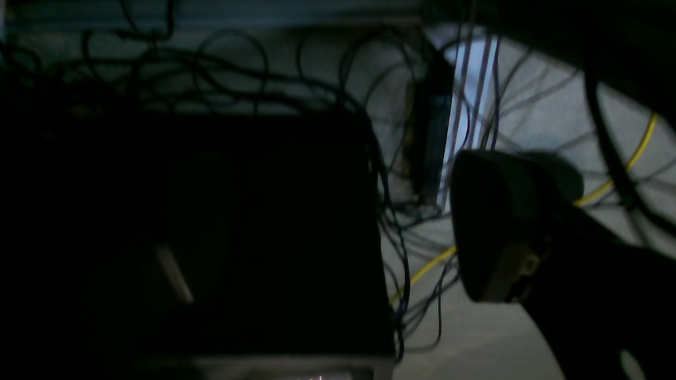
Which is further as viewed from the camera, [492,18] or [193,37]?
[193,37]

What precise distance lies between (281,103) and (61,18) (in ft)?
1.107

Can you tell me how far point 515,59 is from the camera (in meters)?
0.616

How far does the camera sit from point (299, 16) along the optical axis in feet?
1.723

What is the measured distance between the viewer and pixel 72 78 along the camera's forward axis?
61.6 cm

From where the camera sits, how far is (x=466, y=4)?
478mm

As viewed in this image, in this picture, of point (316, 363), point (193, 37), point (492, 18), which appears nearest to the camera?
point (316, 363)

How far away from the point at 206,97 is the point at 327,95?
21.5 cm

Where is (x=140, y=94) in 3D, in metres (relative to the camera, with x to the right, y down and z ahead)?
(-0.344, -0.168, 0.637)

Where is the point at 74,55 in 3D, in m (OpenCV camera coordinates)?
(-0.431, -0.221, 0.598)

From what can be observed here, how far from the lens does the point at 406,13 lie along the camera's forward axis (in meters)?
0.520

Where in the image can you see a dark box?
[187,230]

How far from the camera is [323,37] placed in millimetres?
593

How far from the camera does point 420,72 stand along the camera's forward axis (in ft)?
2.007

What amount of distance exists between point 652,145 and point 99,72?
107.7 centimetres

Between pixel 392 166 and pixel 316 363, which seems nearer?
pixel 316 363

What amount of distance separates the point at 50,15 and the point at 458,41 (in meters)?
0.605

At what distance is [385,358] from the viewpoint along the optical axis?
24.6 centimetres
